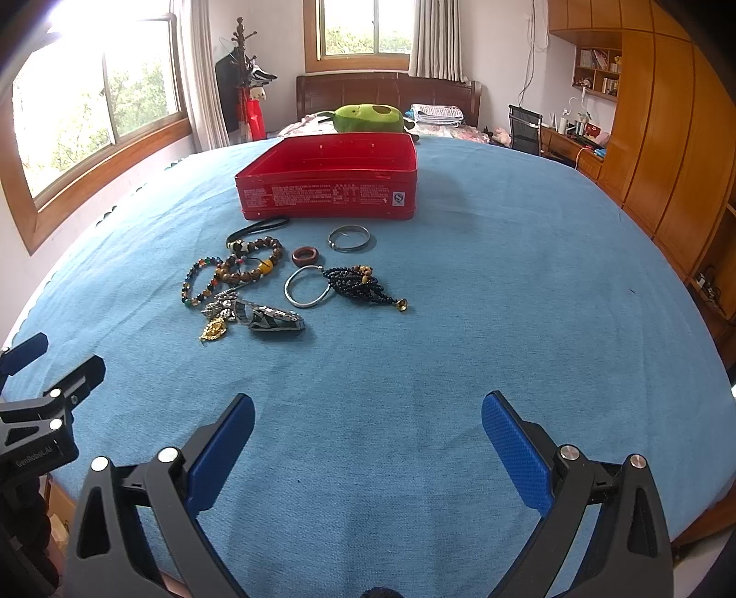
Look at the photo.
If I'm looking through this camera, how far away is the spot at pixel [582, 401]? Roughly 7.2 in
What's the additional depth of the spot at pixel [259, 184] compared with the spot at pixel [528, 299]? Roughly 2.7 in
dist the spot at pixel [259, 184] to the spot at pixel [452, 225]? Roughly 10.3 in
